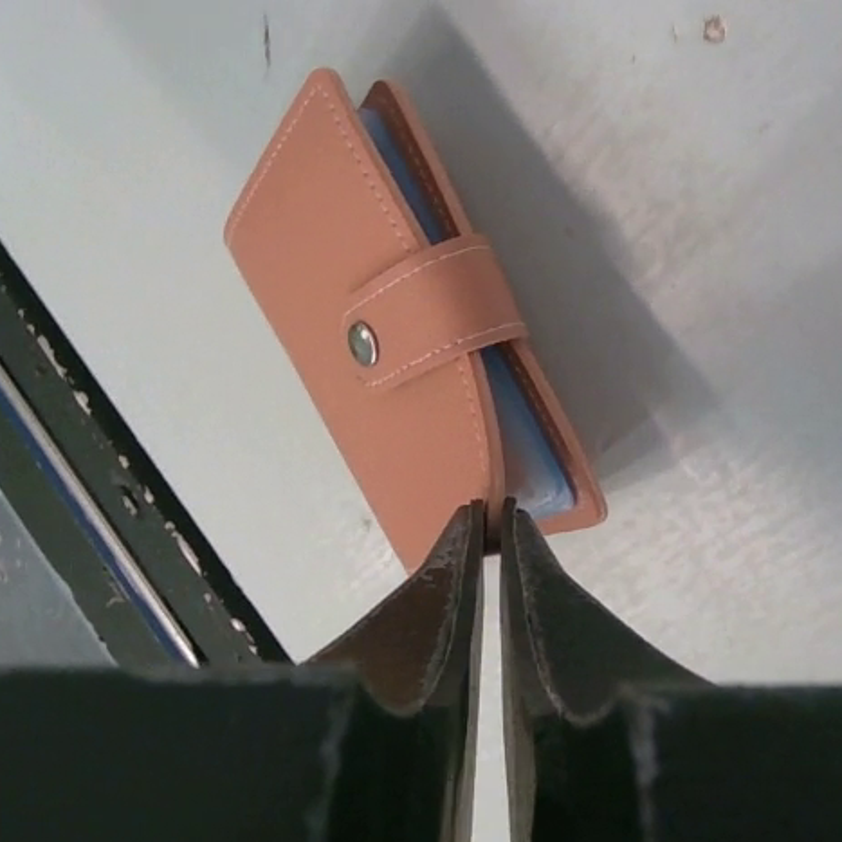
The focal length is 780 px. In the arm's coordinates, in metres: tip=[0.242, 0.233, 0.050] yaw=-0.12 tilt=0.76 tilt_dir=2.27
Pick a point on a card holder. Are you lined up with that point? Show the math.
Card holder: pixel (388, 307)
Going straight down, the gripper lands at: (537, 487)
Error right in the picture ≈ -0.031 m
Error up in the picture ≈ 0.035 m
Picture right, in the arm's axes = (cos(yaw), sin(yaw)) = (cos(-0.12), sin(-0.12)) = (0.993, -0.120)
Picture up, in the arm's axes = (-sin(yaw), cos(yaw)) = (0.120, 0.993)
Move = error right × picture right + error up × picture up = -0.031 × (0.993, -0.120) + 0.035 × (0.120, 0.993) = (-0.027, 0.038) m
New position = tip + move = (0.242, 0.233) + (-0.027, 0.038) = (0.215, 0.271) m
Length of the move = √((-0.027)² + 0.038²) = 0.047 m
Lined up (within 0.02 m)? 0.047 ≥ 0.02, so no
